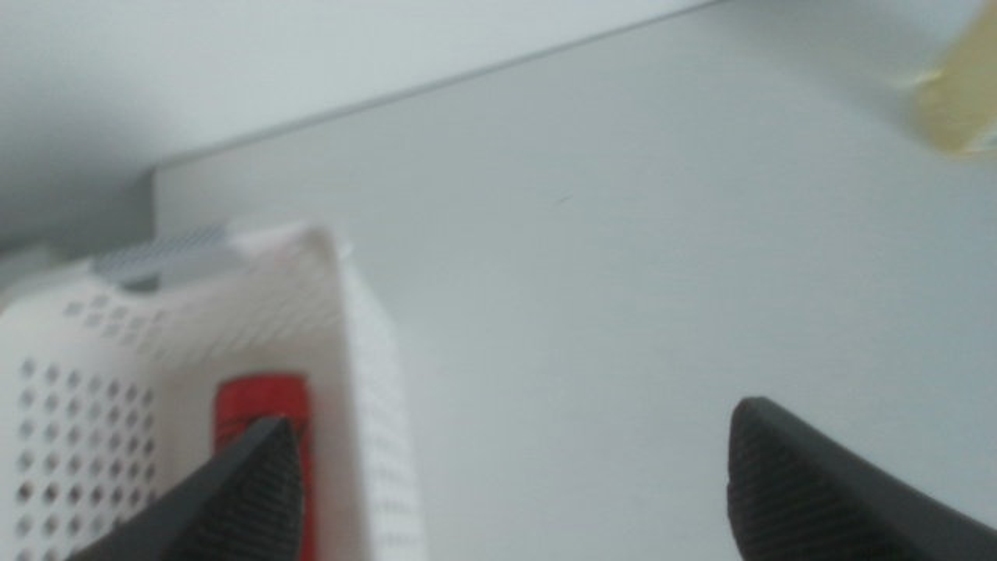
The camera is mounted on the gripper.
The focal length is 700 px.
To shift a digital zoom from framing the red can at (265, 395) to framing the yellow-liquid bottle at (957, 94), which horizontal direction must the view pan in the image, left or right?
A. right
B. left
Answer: A
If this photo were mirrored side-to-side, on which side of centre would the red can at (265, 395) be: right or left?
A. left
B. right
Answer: B
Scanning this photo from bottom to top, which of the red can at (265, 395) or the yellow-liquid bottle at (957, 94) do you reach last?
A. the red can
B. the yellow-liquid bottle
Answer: B
